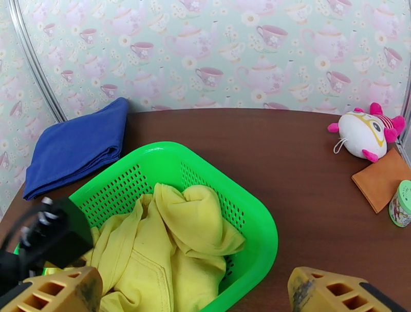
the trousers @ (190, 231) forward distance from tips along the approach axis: 13.6 centimetres
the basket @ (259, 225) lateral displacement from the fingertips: 5.7 centimetres to the right
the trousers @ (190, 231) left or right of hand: Left
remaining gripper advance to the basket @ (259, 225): 10.6 centimetres
